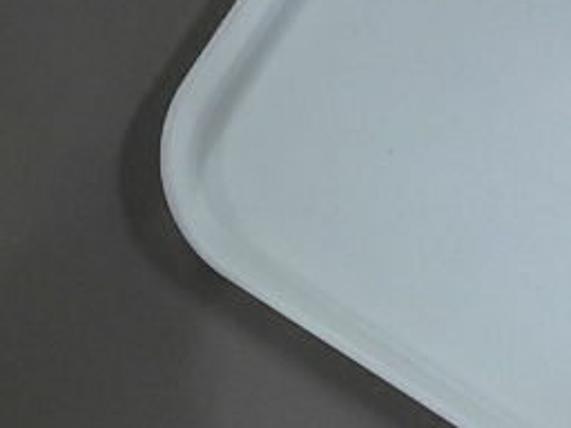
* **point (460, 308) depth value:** 27.6cm
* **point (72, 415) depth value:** 25.4cm
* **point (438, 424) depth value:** 27.4cm
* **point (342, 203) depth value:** 27.1cm
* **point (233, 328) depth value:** 26.4cm
